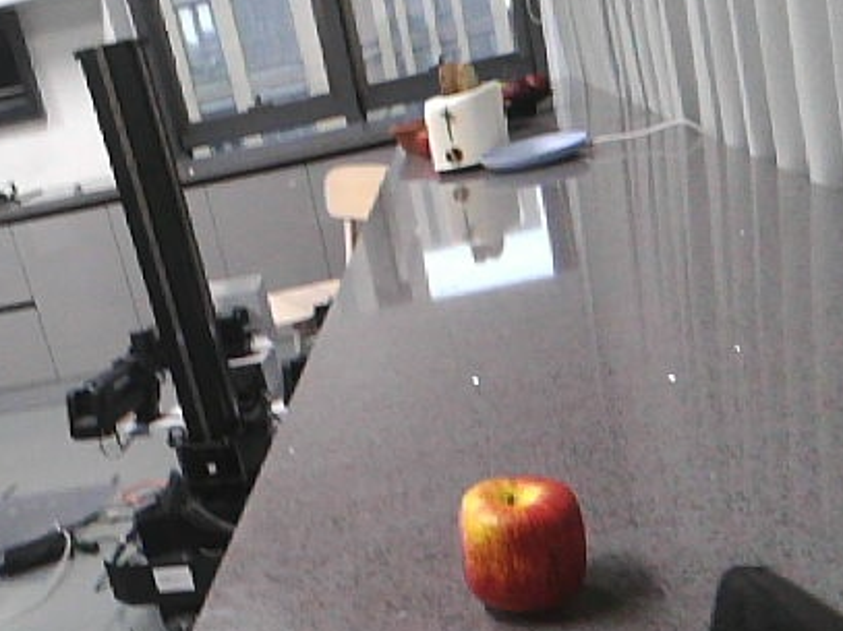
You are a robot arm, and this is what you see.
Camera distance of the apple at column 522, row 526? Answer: 52.5 centimetres
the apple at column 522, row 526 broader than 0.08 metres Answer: no
